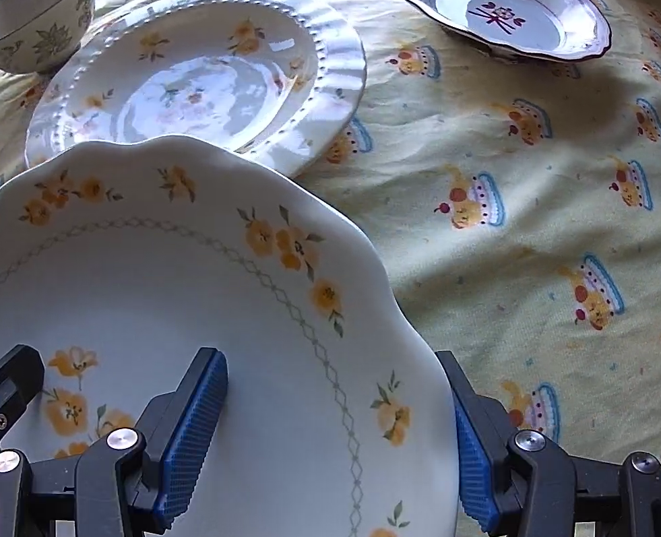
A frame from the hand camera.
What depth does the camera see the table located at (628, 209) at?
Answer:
0.200 metres.
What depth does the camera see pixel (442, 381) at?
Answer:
0.094 metres.
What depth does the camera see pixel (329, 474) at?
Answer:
0.105 metres.
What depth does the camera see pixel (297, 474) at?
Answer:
0.109 metres.
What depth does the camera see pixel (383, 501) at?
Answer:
0.093 metres.
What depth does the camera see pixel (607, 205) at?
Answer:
0.201 metres.
